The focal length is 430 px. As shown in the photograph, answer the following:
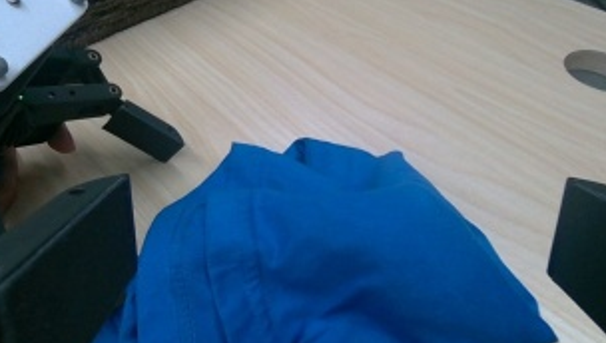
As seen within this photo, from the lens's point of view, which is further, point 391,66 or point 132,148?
point 391,66

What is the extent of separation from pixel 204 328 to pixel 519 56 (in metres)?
0.30

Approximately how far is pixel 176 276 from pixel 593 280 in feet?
0.45

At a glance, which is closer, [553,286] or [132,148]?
[553,286]

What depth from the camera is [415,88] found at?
0.986 ft

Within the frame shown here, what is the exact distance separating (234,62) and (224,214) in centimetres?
18.0

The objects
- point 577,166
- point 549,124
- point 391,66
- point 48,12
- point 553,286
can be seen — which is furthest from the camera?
point 391,66

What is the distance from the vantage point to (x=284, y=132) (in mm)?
274

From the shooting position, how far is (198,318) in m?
0.16

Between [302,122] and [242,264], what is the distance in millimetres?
136

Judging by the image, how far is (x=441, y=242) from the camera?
16.2cm

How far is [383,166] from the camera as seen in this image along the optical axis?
0.780 ft

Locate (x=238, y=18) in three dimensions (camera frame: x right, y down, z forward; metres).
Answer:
(-0.055, -0.129, 0.361)

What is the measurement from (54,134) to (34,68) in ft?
0.23

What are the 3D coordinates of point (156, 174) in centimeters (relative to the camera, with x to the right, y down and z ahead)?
(-8.6, 0.2, 25.4)

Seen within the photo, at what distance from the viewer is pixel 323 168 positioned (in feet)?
0.80

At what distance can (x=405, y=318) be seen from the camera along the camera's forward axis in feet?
0.51

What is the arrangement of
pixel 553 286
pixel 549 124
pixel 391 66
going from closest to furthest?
pixel 553 286 < pixel 549 124 < pixel 391 66

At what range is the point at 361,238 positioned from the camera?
160 millimetres

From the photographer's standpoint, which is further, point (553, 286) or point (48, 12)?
point (553, 286)

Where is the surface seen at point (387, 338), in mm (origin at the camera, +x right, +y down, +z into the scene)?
(31, 60, 159)

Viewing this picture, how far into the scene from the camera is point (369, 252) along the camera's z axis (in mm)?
158

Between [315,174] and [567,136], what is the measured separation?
0.16 metres
